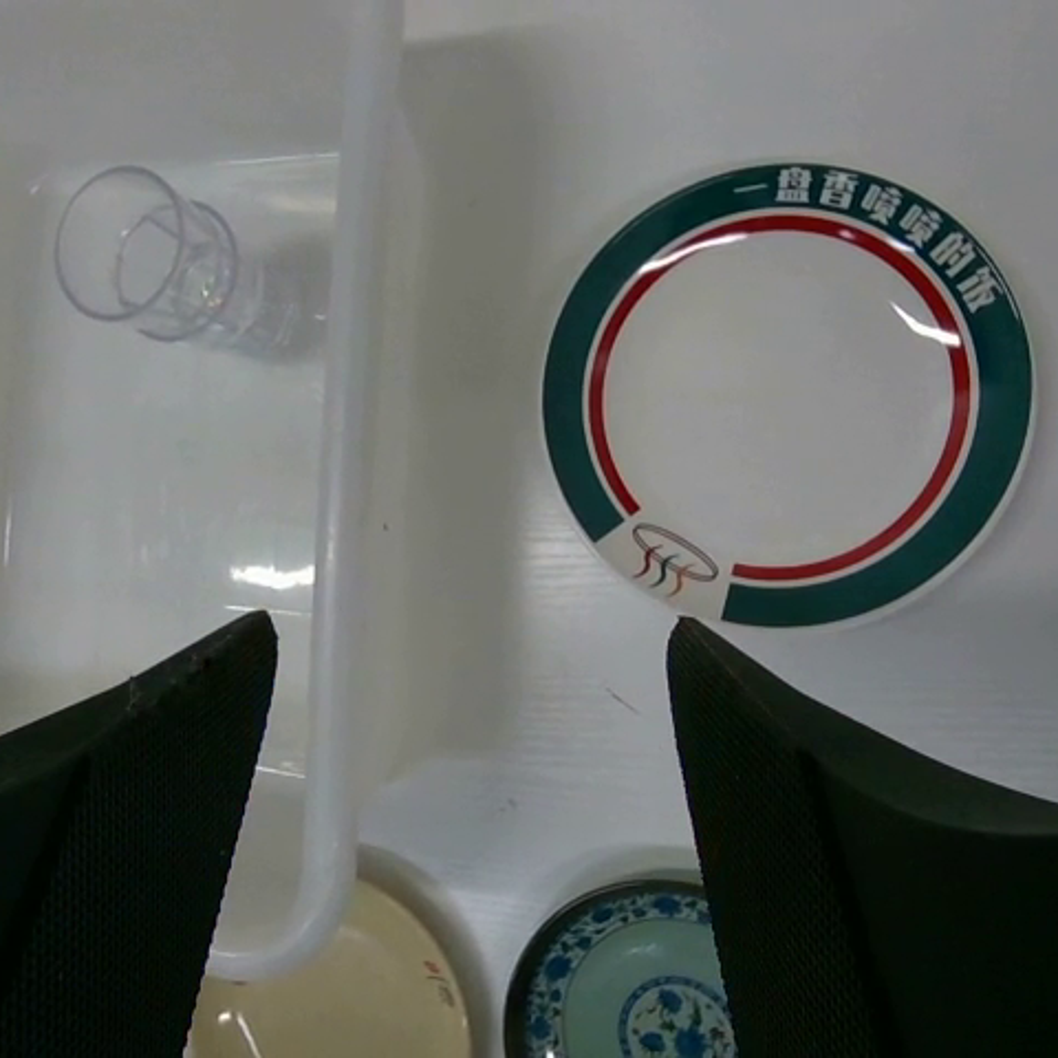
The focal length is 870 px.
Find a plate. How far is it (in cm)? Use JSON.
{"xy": [787, 391], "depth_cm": 37.4}
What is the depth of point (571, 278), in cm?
40.5
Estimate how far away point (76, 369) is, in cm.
47.7
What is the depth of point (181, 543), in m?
0.456
